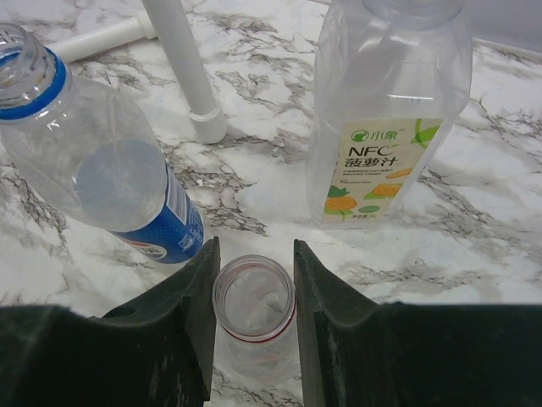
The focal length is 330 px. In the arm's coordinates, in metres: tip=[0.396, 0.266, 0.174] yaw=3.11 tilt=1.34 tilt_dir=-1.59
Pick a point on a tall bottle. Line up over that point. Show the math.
Tall bottle: pixel (81, 143)
Going straight down, the gripper lands at: (278, 310)
Gap right in the picture: about -0.066 m
Gap up in the picture: about 0.031 m
Picture right, in the arm's axes = (cos(yaw), sin(yaw)) = (cos(3.11), sin(3.11)) = (-1.000, 0.032)
Picture up, in the arm's axes = (-sin(yaw), cos(yaw)) = (-0.032, -1.000)
Move = gap right * picture right + gap up * picture up = -0.066 * (-1.000, 0.032) + 0.031 * (-0.032, -1.000) = (0.065, -0.033) m
Target = tip + move = (0.396, 0.266) + (0.065, -0.033) = (0.461, 0.233) m
Distance to move = sqrt(0.065^2 + (-0.033)^2) = 0.073 m
Lined up to begin with (within 0.02 m)? 0.073 >= 0.02, so no
